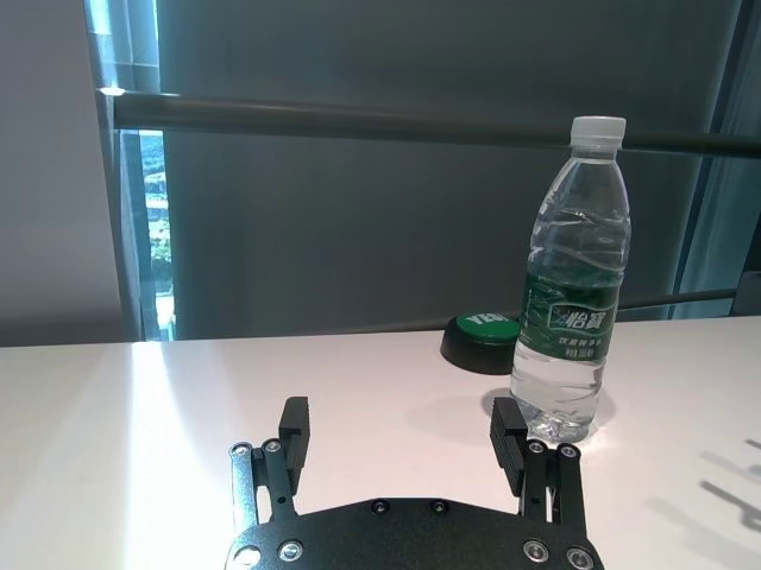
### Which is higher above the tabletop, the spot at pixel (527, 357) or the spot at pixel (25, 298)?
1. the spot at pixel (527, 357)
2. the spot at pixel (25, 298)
1

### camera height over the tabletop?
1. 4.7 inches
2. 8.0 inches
2

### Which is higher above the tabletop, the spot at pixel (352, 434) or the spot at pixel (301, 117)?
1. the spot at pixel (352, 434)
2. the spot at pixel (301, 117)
2

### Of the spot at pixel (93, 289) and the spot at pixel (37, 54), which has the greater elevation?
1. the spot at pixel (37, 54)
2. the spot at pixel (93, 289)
1

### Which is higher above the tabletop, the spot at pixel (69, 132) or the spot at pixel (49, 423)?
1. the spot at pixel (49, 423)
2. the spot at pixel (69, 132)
2

